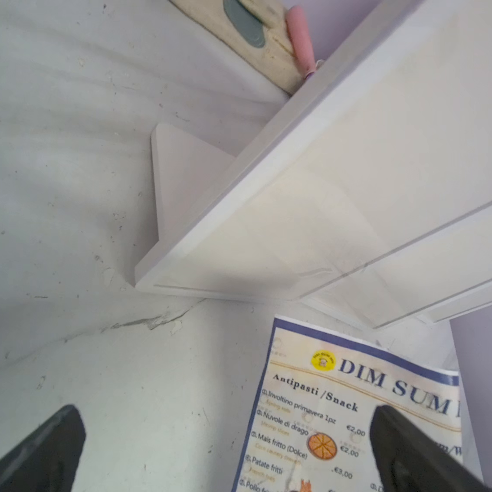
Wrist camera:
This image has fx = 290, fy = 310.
Q: what correction lines the end effector up with the menu? horizontal and vertical
A: right: 41mm and down: 85mm
Q: How far must the jaws travel forward to reach the level of the menu?
A: ~30mm
